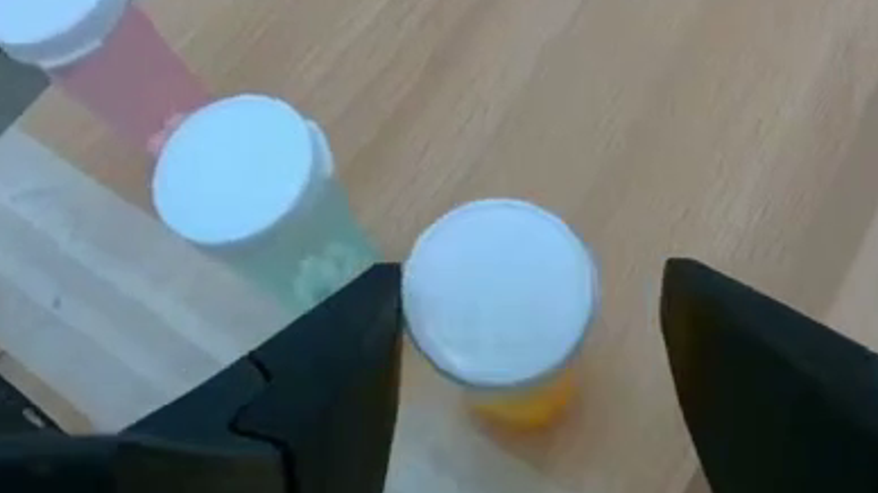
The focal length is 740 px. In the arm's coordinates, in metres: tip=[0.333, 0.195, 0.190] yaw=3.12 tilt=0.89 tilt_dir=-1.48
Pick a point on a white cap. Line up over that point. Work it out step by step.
White cap: at (469, 292)
Where the gripper would land: (532, 294)
Offset right in the picture: about -0.008 m
Offset up in the picture: about -0.005 m
Picture right, in the arm's axes = (cos(yaw), sin(yaw)) = (cos(3.12), sin(3.12)) = (-1.000, 0.022)
Picture up, in the arm's axes = (-sin(yaw), cos(yaw)) = (-0.022, -1.000)
Move = offset right * picture right + offset up * picture up = -0.008 * (-1.000, 0.022) + (-0.005) * (-0.022, -1.000) = (0.008, 0.005) m
Goal = tip + move = (0.333, 0.195) + (0.008, 0.005) = (0.341, 0.200) m
Distance to move = sqrt(0.008^2 + 0.005^2) = 0.009 m
Lined up to begin with (within 0.02 m)? 0.009 < 0.02, so yes
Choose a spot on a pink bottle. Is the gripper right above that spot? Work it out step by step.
Pink bottle: at (62, 16)
Where the gripper would land: (532, 294)
Offset right in the picture: about -0.084 m
Offset up in the picture: about 0.054 m
Picture right, in the arm's axes = (cos(yaw), sin(yaw)) = (cos(3.12), sin(3.12)) = (-1.000, 0.022)
Picture up, in the arm's axes = (-sin(yaw), cos(yaw)) = (-0.022, -1.000)
Move = offset right * picture right + offset up * picture up = -0.084 * (-1.000, 0.022) + 0.054 * (-0.022, -1.000) = (0.083, -0.056) m
Goal = tip + move = (0.333, 0.195) + (0.083, -0.056) = (0.416, 0.139) m
Distance to move = sqrt(0.083^2 + (-0.056)^2) = 0.100 m
Lined up (within 0.02 m)? 0.100 >= 0.02, so no
